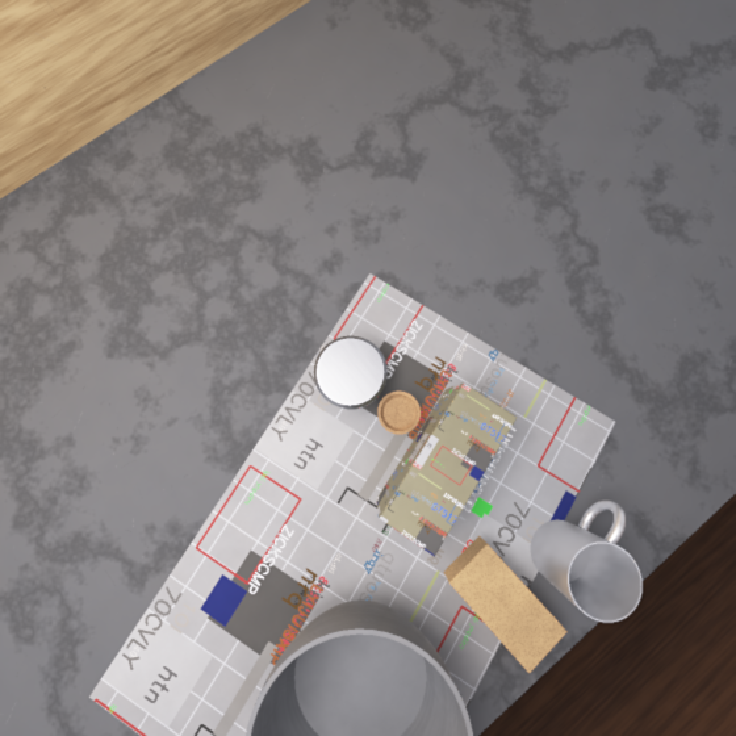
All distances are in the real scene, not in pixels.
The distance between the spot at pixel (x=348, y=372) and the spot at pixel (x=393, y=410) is 3 inches.
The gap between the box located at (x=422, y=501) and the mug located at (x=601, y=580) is 4 inches.
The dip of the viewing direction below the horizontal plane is 82 degrees.
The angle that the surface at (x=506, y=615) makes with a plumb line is 90 degrees.
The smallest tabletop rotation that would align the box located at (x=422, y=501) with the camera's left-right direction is 56 degrees.
